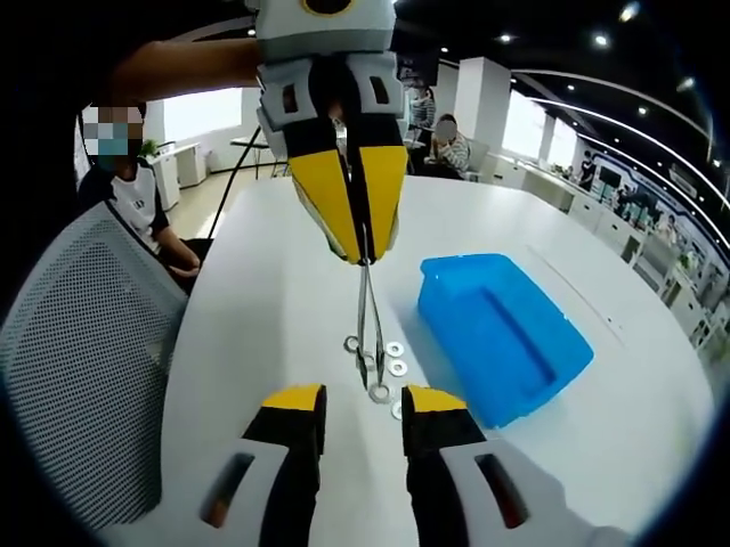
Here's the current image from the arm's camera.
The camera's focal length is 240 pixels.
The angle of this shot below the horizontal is 37 degrees.
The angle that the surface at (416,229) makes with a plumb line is 90 degrees.
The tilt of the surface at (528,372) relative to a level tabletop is 1 degree.
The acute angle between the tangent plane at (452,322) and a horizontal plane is 88 degrees.
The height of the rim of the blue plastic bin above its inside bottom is 5.0 cm.
